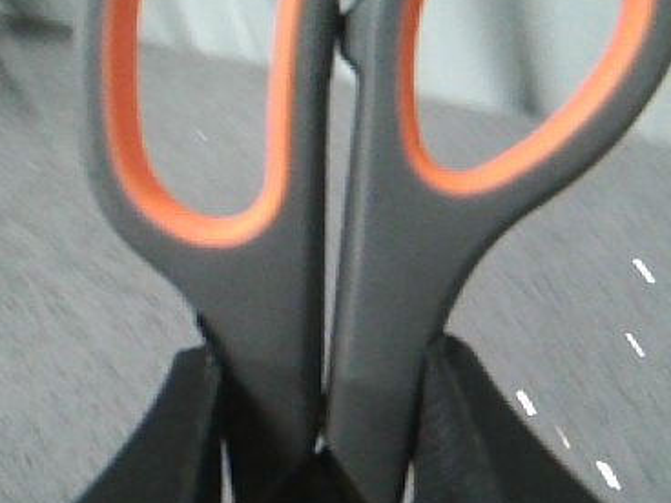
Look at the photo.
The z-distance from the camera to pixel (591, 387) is 389 millimetres.
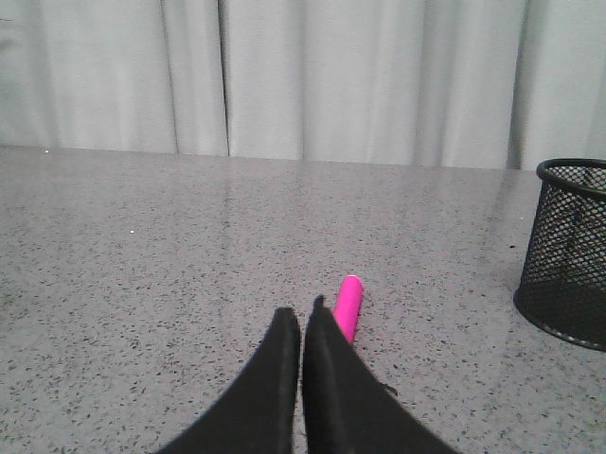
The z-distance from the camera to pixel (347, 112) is 642 millimetres.
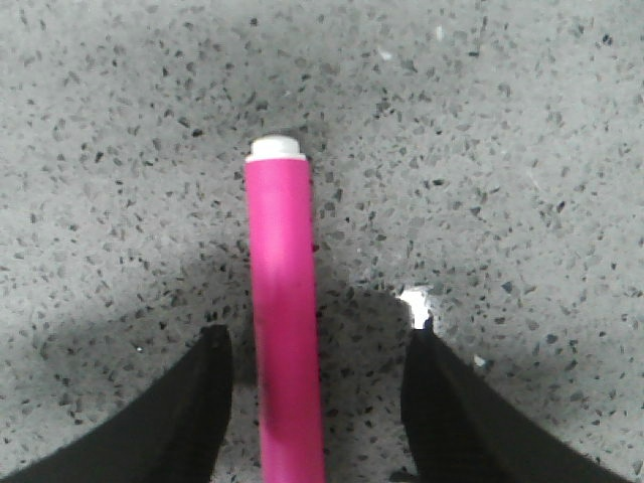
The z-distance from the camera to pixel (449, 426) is 86 millimetres.
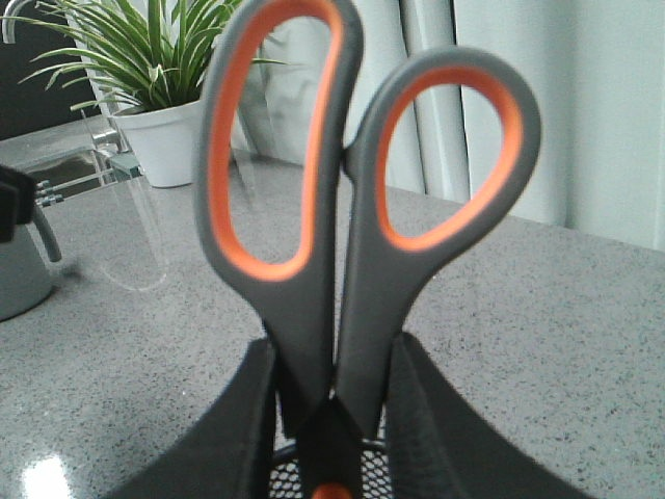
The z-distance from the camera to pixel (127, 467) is 309 millimetres.
